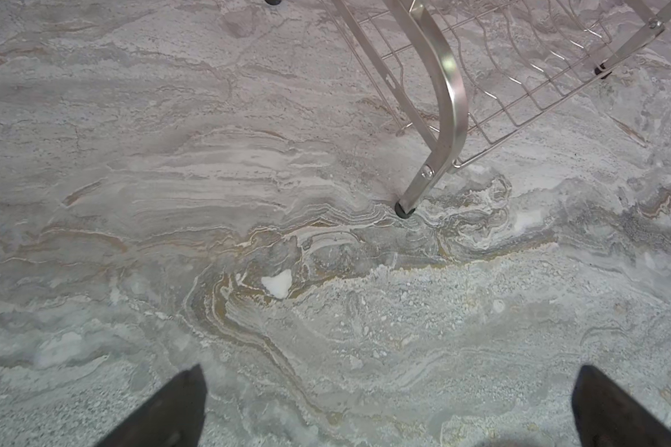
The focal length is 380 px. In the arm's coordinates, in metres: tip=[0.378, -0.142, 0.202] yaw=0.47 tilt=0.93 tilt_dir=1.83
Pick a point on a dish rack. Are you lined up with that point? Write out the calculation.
Dish rack: at (466, 32)
Going straight down, the gripper lands at: (311, 371)
Offset right in the picture ≈ 0.145 m
Offset up in the picture ≈ 0.313 m
Picture right, in the arm's axes = (cos(yaw), sin(yaw)) = (cos(0.47), sin(0.47)) = (0.892, 0.453)
Picture up, in the arm's axes = (-sin(yaw), cos(yaw)) = (-0.453, 0.892)
Move = offset right * picture right + offset up * picture up = 0.145 * (0.892, 0.453) + 0.313 * (-0.453, 0.892) = (-0.012, 0.345) m
Target = tip + move = (0.378, -0.142) + (-0.012, 0.345) = (0.366, 0.203) m
Distance to move = sqrt((-0.012)^2 + 0.345^2) = 0.345 m
Lined up (within 0.02 m)? 0.345 >= 0.02, so no
